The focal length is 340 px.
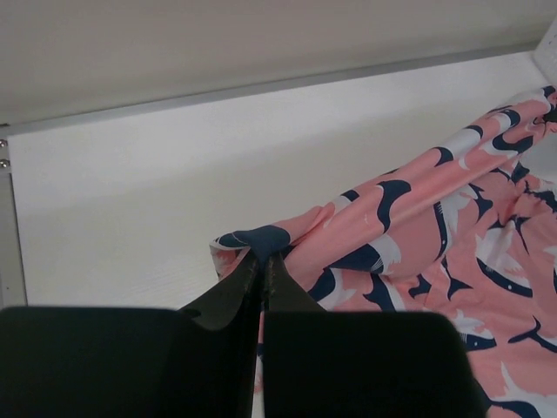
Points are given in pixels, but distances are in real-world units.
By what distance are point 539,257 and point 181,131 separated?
0.508m

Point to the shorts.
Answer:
(409, 236)

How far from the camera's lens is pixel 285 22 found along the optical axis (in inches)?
16.74

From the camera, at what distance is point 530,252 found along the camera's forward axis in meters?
0.455

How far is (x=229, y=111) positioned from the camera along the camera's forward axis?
0.485 m

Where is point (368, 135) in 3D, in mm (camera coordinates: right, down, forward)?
(136, -116, 517)

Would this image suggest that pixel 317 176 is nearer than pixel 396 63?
Yes

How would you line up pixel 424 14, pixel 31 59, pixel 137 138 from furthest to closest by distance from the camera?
pixel 424 14 → pixel 137 138 → pixel 31 59

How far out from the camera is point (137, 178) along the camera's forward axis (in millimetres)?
420

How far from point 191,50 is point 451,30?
43.9 centimetres

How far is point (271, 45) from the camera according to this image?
0.453m

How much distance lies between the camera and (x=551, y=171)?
55.4 cm

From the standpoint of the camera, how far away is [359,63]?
55.8cm

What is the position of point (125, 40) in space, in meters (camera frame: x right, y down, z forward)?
(-0.166, -0.187, 0.369)

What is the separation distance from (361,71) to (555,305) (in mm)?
436

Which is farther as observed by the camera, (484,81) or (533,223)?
(484,81)

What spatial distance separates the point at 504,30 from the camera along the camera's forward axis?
0.628 m

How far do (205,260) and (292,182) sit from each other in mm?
155
